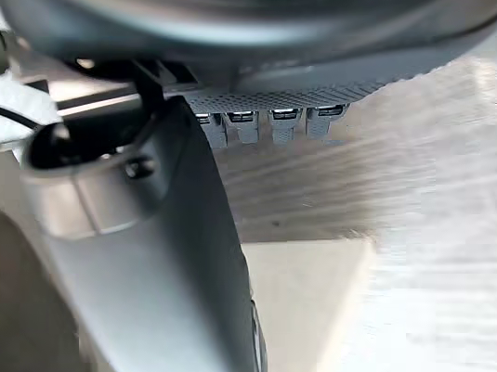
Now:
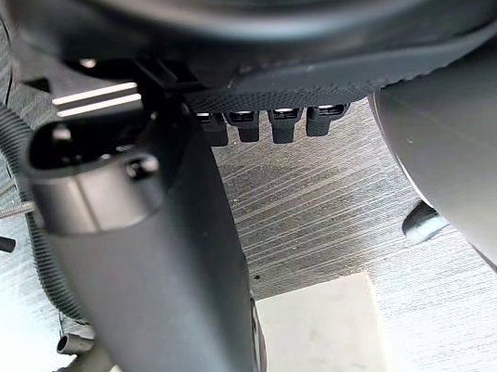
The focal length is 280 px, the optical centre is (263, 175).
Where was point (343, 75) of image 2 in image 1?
on the gripper
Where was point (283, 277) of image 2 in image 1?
[297, 228]
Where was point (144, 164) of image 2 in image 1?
on the gripper
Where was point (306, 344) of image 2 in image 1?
[293, 281]
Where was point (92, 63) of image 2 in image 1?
on the gripper
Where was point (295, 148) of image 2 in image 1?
hidden
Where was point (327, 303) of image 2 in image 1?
[326, 258]
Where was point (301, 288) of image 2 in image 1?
[312, 241]
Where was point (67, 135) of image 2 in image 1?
on the gripper
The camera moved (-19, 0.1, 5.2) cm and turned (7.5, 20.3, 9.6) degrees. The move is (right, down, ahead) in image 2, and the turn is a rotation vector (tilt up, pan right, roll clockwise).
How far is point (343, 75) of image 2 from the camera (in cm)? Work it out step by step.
Same point in image 1: it moves with the camera, so can't triangulate
Depth ≈ 6.3 cm
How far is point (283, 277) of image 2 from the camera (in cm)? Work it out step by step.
Same point in image 1: (297, 228)
Lens distortion: small
Corrected for the turn = (297, 228) rotated by (-7.5, -20.3, -9.6) degrees = (208, 270)
Disparity in x = 208 − 283 = -75 px
Pixels from centre = 208 − 263 = -55 px
Depth = (focal length × move right − pixels from centre × move ahead) / disparity = (280 × (-19) − (-55) × 5.2) / (-75) = (-5320 − (-286)) / (-75) = -5034 / (-75) = 67.1 cm
